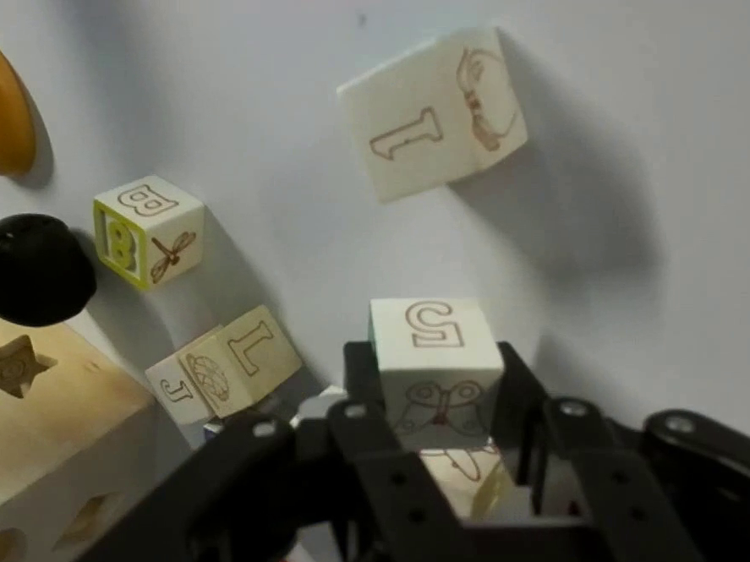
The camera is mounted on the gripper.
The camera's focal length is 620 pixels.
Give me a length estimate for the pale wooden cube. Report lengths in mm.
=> approx. 41 mm
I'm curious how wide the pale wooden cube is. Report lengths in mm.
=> approx. 29 mm
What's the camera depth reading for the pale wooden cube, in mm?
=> approx. 158 mm
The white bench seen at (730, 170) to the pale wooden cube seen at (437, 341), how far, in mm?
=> approx. 74 mm
